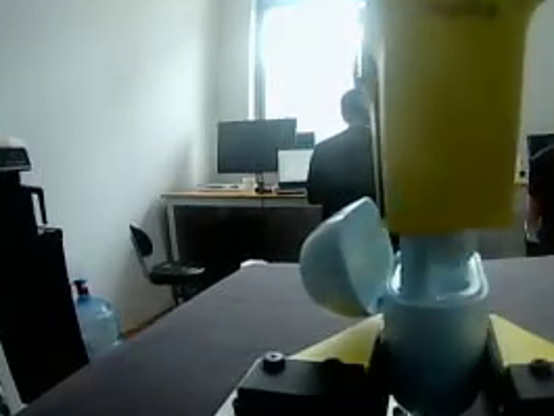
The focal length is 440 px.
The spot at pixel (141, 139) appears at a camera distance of 8.2 ft.
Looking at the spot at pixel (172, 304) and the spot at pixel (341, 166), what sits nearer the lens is the spot at pixel (341, 166).
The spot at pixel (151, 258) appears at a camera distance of 8.5 ft.
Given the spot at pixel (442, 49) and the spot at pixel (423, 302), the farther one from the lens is the spot at pixel (423, 302).
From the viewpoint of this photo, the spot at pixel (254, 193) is 7.7 ft away.
